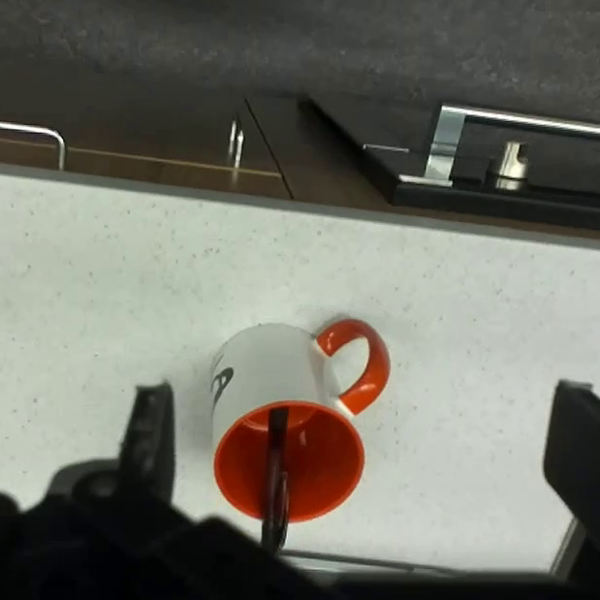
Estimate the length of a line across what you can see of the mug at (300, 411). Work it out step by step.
Real span ~ 11.6 cm
Edges: (298, 329), (303, 520)
Span in pixels = sqrt((303 - 298)**2 + (520 - 329)**2) = 191 px
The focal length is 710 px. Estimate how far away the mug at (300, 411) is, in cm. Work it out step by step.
Distance = focal length * real span / span in pixels = 710 * 11.6 / 191 = 43.1 cm
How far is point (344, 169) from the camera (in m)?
0.66
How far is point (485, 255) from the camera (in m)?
0.45
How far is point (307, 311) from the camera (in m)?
0.46
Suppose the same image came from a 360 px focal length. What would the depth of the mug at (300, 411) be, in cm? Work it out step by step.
Distance = focal length * real span / span in pixels = 360 * 11.6 / 191 = 21.9 cm
